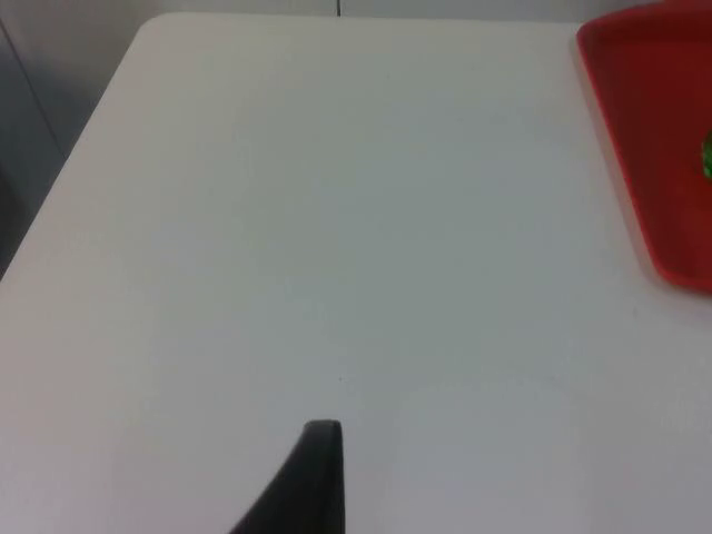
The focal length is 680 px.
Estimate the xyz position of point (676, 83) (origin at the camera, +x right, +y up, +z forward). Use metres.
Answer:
(0.300, 0.185, 0.653)

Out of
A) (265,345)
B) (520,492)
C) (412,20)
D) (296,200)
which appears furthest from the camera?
(412,20)

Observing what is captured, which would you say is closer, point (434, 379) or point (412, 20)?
point (434, 379)

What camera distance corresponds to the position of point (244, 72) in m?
0.680

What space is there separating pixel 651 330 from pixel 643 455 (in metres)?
0.096

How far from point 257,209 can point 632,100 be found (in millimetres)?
363

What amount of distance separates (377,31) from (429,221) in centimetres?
28.7

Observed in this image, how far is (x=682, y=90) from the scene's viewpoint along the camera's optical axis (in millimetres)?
645

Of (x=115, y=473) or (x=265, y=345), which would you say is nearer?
(x=115, y=473)

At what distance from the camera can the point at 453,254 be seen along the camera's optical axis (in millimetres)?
517

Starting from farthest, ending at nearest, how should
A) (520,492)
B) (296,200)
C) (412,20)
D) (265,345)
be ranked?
(412,20) → (296,200) → (265,345) → (520,492)

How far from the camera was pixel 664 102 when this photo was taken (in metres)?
0.634

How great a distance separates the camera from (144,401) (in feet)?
1.440

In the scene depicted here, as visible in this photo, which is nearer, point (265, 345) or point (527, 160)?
point (265, 345)

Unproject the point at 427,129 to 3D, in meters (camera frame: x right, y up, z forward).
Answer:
(0.061, 0.135, 0.616)

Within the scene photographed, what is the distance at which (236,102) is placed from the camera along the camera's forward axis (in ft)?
2.126

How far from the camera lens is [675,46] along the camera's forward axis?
0.693 m

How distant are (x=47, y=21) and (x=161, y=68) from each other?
0.192 metres

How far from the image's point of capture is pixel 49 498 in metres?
0.398

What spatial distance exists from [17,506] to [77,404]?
69 mm

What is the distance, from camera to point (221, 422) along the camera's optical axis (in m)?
0.428

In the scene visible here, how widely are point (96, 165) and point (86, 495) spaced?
0.304m

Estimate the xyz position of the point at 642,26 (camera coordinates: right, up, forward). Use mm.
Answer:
(281, 252, 686)
